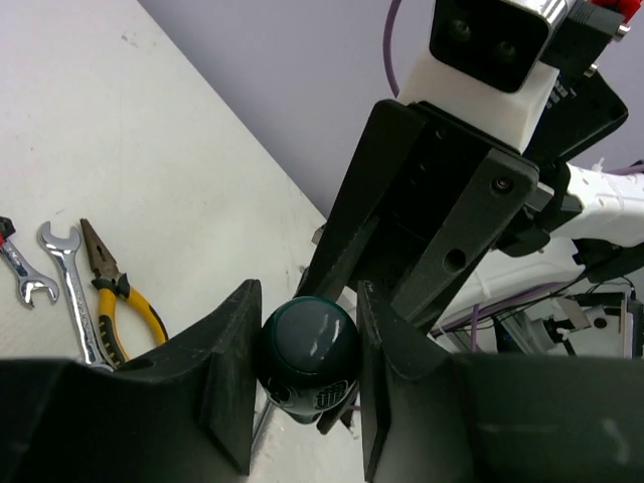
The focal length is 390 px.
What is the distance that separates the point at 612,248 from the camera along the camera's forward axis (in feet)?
1.419

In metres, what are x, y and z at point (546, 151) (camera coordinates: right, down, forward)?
(0.123, -0.053, 0.216)

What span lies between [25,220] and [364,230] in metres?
0.340

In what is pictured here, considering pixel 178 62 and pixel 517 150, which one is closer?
pixel 517 150

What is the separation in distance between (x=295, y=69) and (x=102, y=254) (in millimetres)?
466

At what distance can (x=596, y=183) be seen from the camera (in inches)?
13.02

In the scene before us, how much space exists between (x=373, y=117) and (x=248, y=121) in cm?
63.8

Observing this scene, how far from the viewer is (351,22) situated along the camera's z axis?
62.5 centimetres

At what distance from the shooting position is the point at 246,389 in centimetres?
11.3

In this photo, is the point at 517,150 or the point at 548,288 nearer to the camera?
the point at 517,150

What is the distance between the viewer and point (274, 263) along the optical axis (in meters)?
0.592

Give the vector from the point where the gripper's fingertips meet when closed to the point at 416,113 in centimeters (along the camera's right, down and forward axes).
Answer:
(4.2, -6.9, 0.4)

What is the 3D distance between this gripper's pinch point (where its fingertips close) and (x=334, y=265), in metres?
0.016

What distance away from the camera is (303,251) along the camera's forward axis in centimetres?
66.5

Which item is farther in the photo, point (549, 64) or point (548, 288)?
point (548, 288)

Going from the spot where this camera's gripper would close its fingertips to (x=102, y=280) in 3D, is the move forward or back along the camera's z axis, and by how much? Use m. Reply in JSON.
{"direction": "forward", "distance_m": 0.215}

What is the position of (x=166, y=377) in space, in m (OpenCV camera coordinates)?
(-0.024, 0.020, 0.060)

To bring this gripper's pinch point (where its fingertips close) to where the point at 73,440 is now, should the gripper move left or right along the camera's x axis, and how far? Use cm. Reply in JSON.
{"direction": "left", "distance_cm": 2.2}

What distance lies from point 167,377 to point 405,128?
127 millimetres

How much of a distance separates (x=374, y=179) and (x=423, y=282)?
0.045m

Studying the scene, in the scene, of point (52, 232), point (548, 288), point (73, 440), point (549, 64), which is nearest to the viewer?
point (73, 440)

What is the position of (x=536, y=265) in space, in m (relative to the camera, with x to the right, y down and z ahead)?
(0.254, 0.022, 0.468)

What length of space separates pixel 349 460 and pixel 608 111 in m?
0.474

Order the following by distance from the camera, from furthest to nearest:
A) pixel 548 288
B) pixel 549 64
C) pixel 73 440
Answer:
pixel 548 288, pixel 549 64, pixel 73 440

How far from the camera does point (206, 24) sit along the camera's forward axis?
0.676 metres

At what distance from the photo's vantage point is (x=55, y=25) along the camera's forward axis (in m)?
0.484

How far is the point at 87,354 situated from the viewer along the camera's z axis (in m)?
0.333
